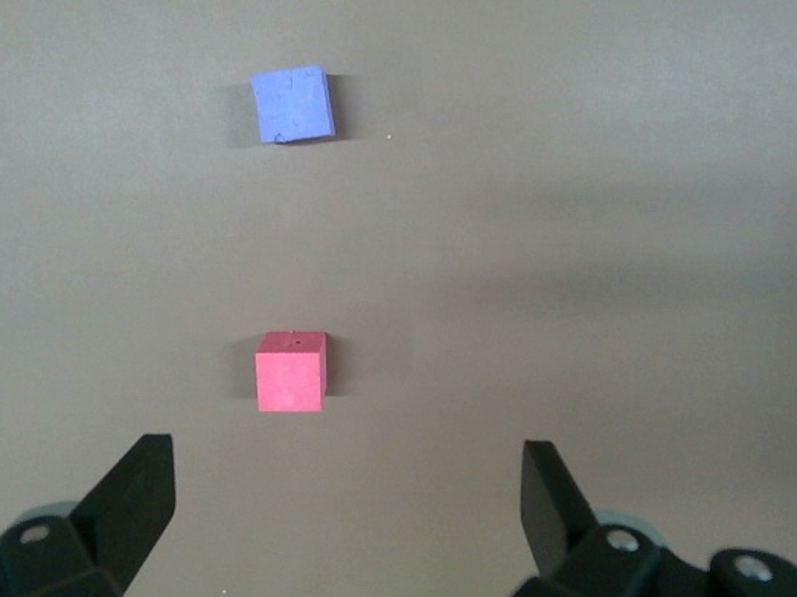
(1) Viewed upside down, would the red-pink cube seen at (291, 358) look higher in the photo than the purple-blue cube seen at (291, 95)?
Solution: yes
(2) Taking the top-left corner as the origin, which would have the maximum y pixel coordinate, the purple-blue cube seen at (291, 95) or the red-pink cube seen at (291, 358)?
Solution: the red-pink cube
